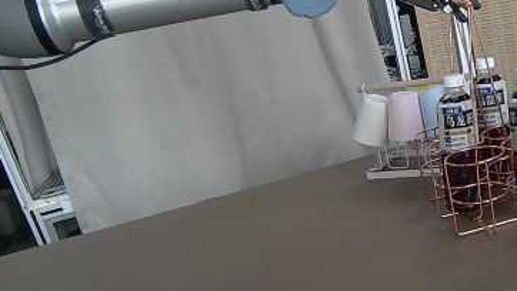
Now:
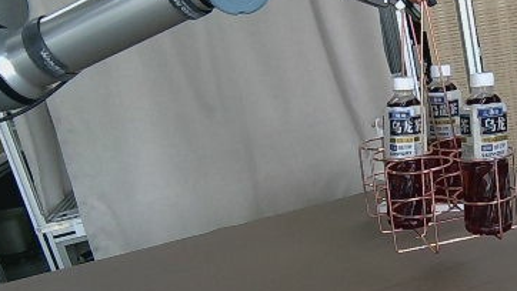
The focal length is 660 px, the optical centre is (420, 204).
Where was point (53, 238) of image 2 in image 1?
[40, 216]
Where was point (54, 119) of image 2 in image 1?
[37, 94]
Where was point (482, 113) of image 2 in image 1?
moved
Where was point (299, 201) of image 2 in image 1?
[288, 173]
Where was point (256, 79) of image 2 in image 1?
[241, 49]
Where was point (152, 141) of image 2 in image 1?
[137, 115]
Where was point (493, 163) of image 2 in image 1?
moved
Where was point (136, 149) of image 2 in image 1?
[121, 123]
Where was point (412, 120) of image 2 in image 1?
moved
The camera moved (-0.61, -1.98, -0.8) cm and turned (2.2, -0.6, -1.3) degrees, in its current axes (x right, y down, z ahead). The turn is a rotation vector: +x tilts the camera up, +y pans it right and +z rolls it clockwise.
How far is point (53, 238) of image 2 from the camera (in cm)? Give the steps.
In image 1: (40, 216)
Lens distortion: small
With the camera's turn undone = (40, 216) rotated by (-2.2, 0.6, 1.3) degrees = (48, 233)
Shift in x = 48 - 53 = -5 px, too small to triangulate
Depth ≈ 196.1 cm
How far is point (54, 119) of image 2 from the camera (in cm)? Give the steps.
In image 1: (37, 94)
Lens distortion: small
With the camera's turn undone = (37, 94) rotated by (-2.2, 0.6, 1.3) degrees = (51, 112)
Shift in y = 112 - 119 = -7 px, too small to triangulate
Depth ≈ 191.7 cm
